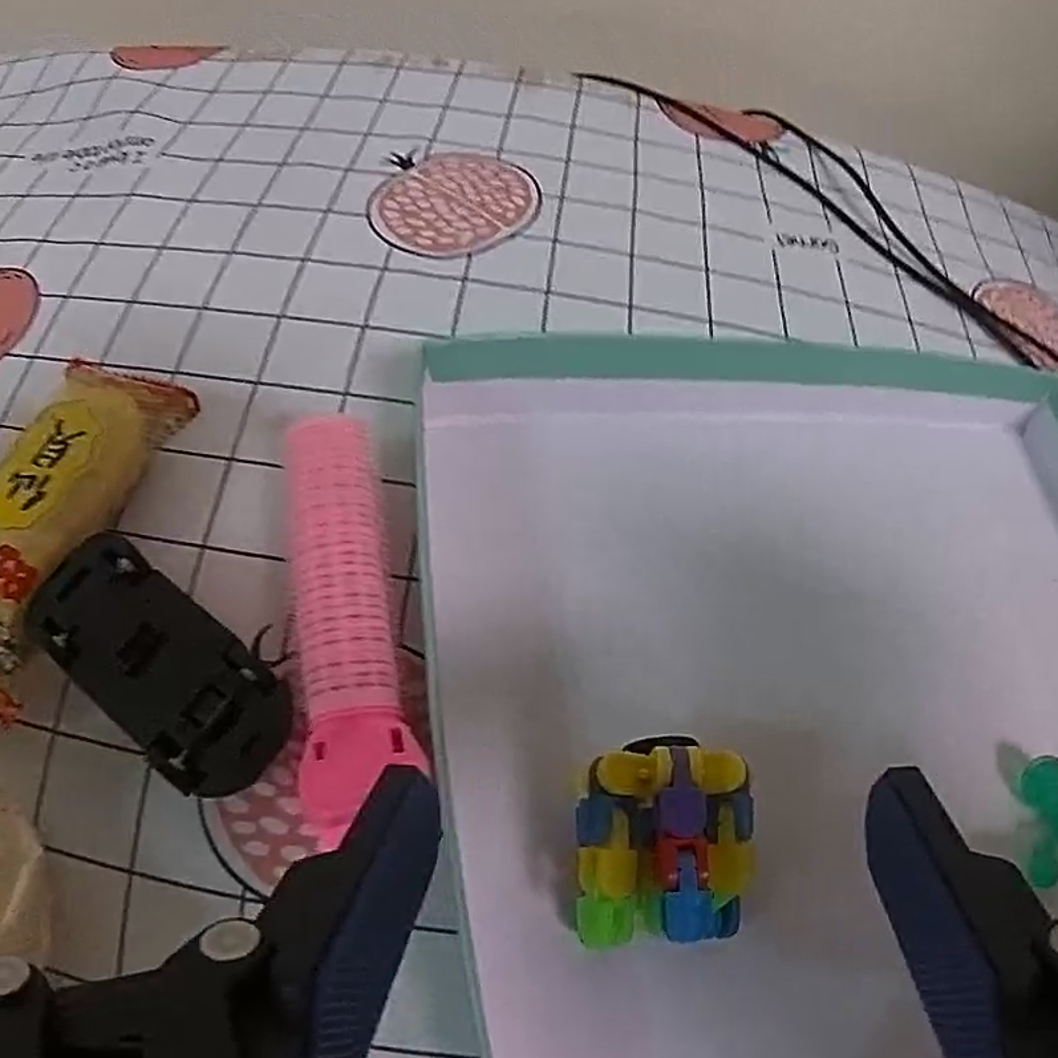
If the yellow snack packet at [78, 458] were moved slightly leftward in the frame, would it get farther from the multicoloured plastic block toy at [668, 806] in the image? Yes.
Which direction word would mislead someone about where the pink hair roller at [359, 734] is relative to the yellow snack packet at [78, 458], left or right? Left.
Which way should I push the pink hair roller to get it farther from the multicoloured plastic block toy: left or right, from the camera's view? Left.
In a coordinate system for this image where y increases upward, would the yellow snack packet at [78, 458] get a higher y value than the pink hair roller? Yes.
